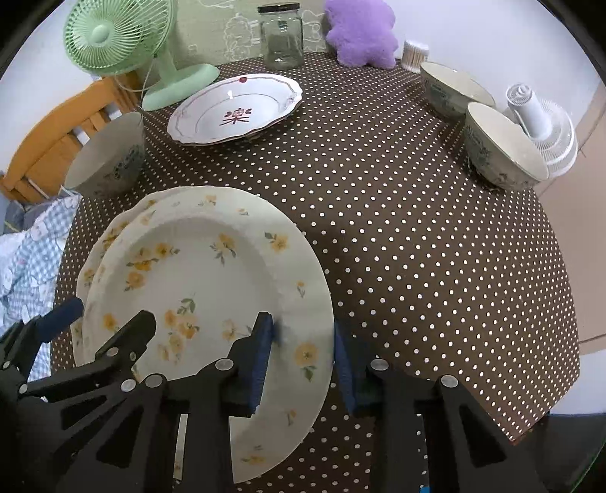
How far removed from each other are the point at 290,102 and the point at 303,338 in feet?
0.818

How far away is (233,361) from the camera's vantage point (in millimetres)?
76

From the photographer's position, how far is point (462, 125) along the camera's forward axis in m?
0.277

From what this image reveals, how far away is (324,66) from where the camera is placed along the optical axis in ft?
1.137

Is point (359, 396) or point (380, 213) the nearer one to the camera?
point (359, 396)

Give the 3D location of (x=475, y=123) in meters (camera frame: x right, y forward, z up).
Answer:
(0.174, 0.166, 0.128)

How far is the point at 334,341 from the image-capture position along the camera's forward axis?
0.349ft

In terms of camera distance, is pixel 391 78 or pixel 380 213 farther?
pixel 391 78

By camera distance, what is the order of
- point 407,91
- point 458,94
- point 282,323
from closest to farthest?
point 282,323 < point 458,94 < point 407,91

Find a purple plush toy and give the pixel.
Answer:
[360, 31]

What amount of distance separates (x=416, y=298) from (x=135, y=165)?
12.10 inches

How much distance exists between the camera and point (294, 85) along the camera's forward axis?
0.828ft

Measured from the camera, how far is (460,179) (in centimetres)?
22.3

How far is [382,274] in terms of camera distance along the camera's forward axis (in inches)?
7.05

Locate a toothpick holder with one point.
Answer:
[415, 53]

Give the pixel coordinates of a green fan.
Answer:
(124,40)

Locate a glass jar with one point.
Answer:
(281, 35)

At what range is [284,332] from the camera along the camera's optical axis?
11.5 cm

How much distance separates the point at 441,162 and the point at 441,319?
0.183 m

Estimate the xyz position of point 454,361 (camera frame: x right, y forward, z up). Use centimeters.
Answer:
(12.5, 14.5, -9.2)

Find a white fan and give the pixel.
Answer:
[547, 132]

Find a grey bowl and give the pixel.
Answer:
(108,159)

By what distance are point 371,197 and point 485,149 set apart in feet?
0.454
